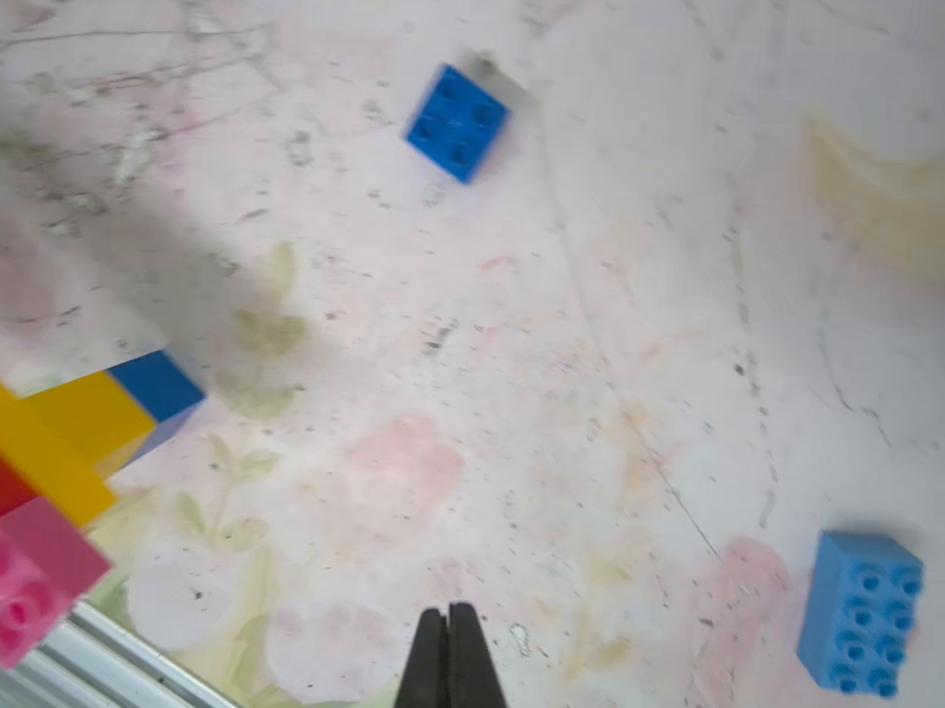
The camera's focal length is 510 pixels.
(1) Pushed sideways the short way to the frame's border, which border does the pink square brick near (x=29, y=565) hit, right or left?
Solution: Left
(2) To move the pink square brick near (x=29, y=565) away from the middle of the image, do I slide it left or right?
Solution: Left
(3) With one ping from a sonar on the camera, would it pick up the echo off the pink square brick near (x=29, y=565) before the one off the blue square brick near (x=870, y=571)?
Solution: Yes
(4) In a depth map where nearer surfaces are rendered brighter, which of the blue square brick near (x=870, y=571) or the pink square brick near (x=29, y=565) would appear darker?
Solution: The blue square brick
